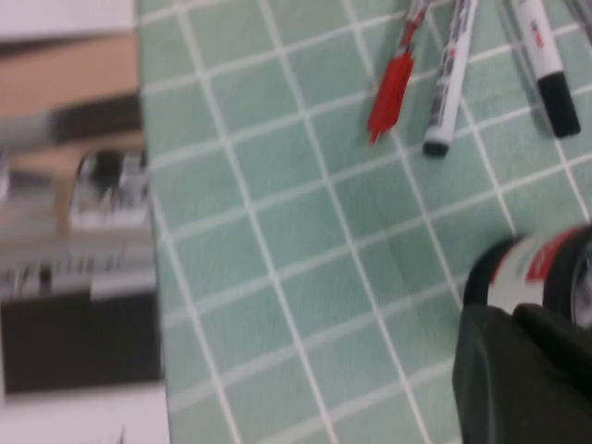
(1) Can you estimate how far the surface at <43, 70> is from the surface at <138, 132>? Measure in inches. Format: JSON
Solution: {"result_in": 2.4}
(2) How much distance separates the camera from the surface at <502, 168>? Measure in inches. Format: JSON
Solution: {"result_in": 13.2}
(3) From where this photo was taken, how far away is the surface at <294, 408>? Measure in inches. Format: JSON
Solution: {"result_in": 11.9}
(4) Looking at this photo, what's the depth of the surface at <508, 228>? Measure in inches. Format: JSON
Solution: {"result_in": 13.0}
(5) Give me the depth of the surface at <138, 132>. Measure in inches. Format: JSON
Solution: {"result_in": 12.1}
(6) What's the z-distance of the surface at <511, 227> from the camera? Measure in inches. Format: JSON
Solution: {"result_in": 13.0}
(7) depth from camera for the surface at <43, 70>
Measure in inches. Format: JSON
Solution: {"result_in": 12.1}
